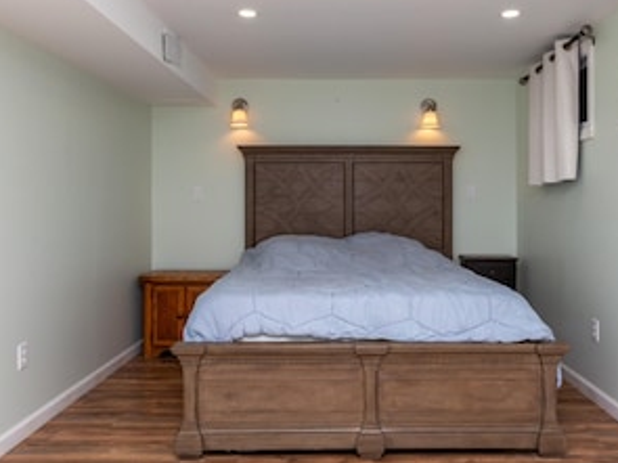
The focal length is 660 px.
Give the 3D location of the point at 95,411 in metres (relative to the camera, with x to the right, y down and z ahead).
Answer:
(-1.10, 0.93, 3.54)

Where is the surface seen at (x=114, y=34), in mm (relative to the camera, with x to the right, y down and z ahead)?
(-859, -880, 2938)

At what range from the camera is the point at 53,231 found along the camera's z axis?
3.45 m

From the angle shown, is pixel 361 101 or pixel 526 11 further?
pixel 361 101

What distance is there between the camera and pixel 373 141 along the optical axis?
16.2 feet

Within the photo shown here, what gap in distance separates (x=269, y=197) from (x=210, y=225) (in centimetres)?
52

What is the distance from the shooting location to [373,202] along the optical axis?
4.86 meters

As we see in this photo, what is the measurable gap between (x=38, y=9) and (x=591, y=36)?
2.67m

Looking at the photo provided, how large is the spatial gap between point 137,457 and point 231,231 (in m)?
2.38

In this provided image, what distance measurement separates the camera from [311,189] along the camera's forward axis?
16.1 ft

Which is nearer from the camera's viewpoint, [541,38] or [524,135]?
[541,38]

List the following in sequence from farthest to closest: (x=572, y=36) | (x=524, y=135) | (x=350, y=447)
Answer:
1. (x=524, y=135)
2. (x=572, y=36)
3. (x=350, y=447)

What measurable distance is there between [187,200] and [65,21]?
243 cm

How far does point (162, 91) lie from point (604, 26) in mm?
2719

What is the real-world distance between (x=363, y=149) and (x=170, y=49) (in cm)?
176

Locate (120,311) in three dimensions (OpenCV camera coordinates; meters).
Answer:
(-1.24, 0.52, 4.49)

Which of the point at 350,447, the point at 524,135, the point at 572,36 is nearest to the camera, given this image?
the point at 350,447

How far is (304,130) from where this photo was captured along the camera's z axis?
4976mm

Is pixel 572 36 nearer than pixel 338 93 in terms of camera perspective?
Yes

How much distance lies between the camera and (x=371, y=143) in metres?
4.95

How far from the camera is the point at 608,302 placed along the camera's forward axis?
3334 mm

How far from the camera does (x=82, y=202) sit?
3.83 m

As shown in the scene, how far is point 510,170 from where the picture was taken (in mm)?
4939
